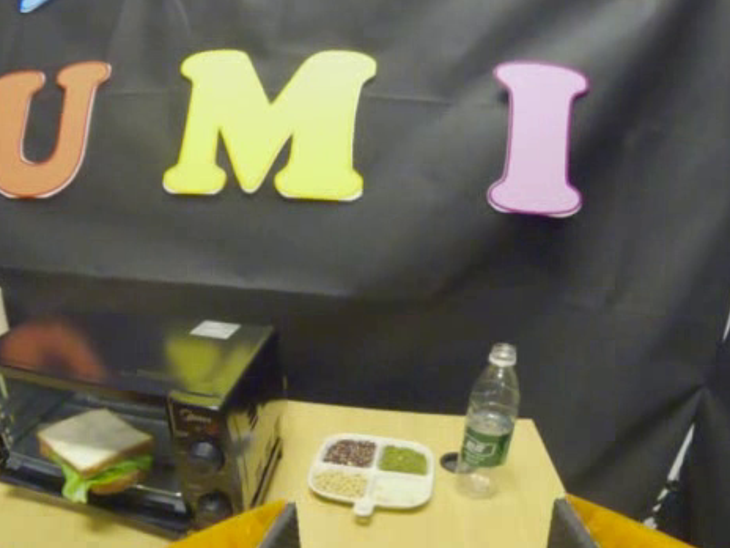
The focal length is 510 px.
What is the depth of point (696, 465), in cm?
82.1
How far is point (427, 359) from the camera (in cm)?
80.4
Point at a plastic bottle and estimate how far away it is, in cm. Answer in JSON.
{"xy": [494, 394], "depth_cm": 56.3}
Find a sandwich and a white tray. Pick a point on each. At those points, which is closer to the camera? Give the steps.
Sandwich: at (103, 449), depth ≈ 45.2 cm
White tray: at (383, 488), depth ≈ 58.2 cm
Depths: 45.2 < 58.2
Answer: sandwich
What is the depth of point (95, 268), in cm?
72.4
